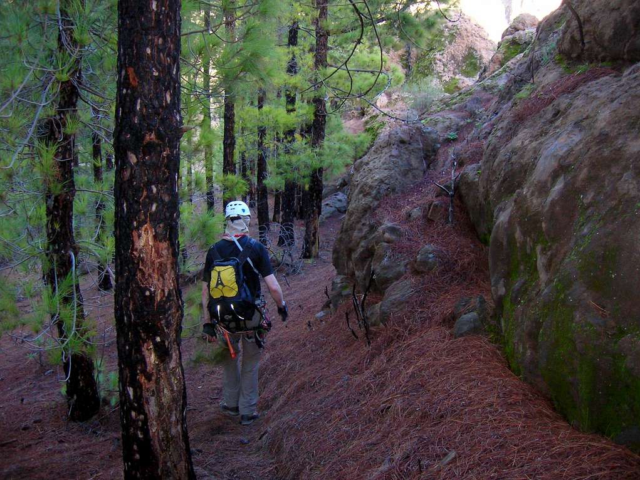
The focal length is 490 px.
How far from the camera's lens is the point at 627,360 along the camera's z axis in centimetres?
263

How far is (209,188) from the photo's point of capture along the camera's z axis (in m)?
7.71

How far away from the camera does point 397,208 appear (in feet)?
24.5

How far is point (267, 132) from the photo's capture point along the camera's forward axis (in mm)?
14923

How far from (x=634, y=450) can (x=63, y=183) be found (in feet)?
16.8

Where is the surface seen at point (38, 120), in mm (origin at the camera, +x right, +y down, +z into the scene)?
(-2800, -1188, 4900)

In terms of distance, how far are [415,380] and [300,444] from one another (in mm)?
1135

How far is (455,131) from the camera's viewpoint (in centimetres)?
973

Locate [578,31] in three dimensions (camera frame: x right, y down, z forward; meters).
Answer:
(2.80, -2.26, 5.33)

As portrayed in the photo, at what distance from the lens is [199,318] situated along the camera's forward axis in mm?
5888

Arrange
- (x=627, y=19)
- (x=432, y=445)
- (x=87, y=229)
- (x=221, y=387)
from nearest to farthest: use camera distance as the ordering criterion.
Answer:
(x=432, y=445)
(x=627, y=19)
(x=87, y=229)
(x=221, y=387)

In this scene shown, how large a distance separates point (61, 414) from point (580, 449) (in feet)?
18.0

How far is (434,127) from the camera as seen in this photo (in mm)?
10014

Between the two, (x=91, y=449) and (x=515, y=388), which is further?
(x=91, y=449)

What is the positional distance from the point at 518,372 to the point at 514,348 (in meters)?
0.18

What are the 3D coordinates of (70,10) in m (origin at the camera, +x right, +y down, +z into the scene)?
(-2.36, -2.17, 4.65)

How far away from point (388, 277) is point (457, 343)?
198 centimetres

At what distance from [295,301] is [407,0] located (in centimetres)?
663

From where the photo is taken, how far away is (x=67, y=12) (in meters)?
4.73

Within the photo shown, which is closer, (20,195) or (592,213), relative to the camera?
(592,213)

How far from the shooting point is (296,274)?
497 inches

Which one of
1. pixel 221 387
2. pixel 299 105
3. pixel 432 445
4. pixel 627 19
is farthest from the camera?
pixel 299 105

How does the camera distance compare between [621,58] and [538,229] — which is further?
[621,58]
